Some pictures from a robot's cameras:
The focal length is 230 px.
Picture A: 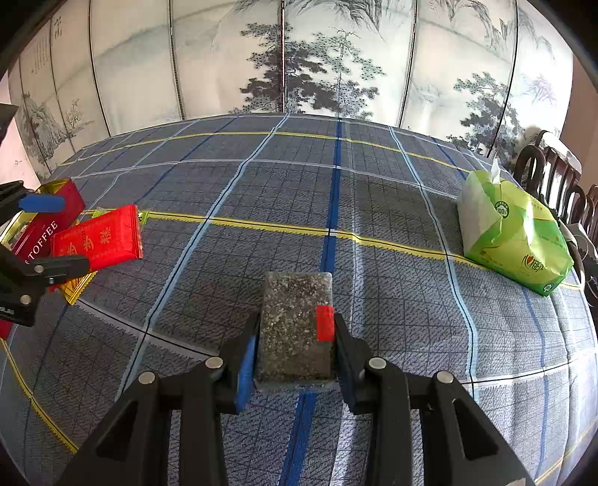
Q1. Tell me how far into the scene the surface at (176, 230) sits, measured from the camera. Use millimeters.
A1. Roughly 179 millimeters.

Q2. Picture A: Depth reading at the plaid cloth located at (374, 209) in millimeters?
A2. Roughly 199 millimeters.

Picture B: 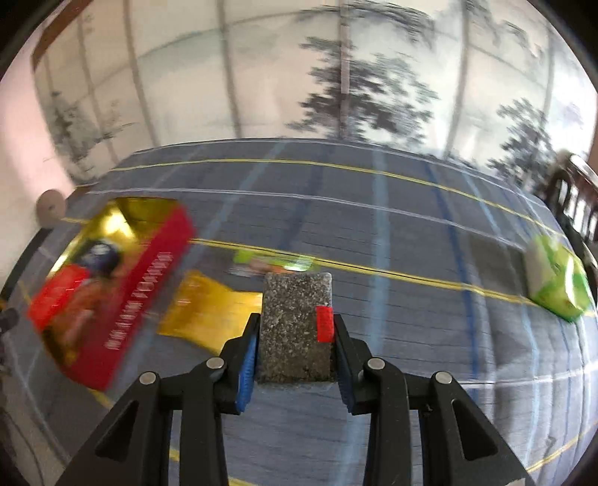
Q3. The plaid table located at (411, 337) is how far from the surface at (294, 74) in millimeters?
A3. Roughly 940 millimeters.

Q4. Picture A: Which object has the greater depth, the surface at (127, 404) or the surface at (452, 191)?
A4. The surface at (452, 191).

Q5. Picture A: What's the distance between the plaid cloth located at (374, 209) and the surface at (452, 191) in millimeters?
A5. Roughly 138 millimeters.

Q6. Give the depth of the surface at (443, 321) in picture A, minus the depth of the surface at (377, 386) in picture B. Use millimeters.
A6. 59 millimeters.

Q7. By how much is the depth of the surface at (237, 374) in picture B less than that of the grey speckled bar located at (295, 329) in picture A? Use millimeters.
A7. 30 millimeters.

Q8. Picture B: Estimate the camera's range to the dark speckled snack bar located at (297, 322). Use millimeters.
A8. Roughly 101 millimeters.

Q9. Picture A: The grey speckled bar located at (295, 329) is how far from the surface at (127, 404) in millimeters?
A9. Roughly 76 millimeters.

